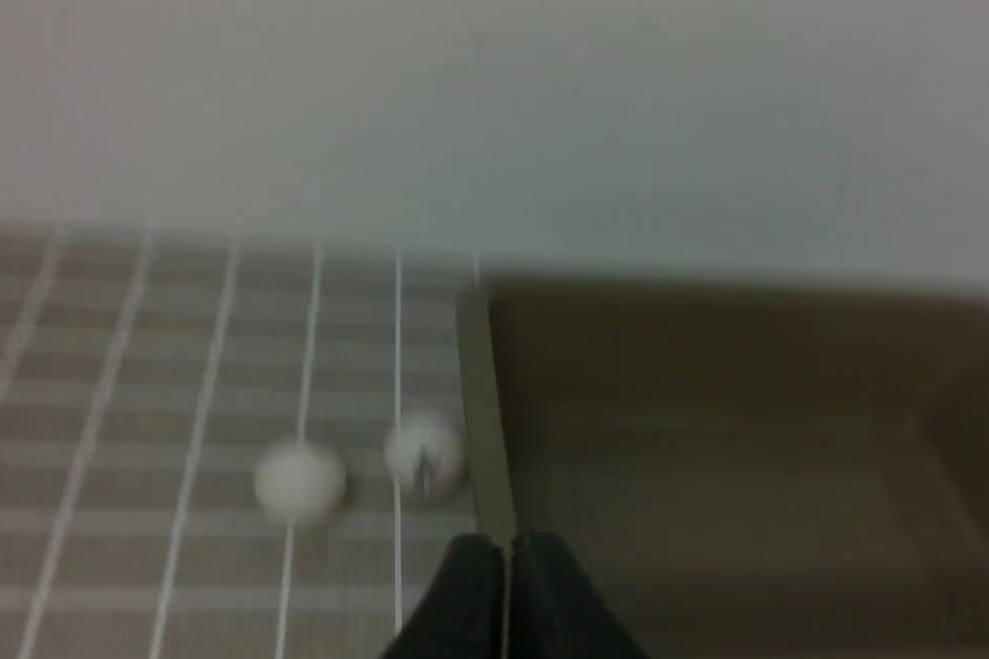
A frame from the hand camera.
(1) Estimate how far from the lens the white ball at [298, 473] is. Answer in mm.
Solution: About 422 millimeters.
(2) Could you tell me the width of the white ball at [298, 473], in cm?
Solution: About 4.0 centimeters.
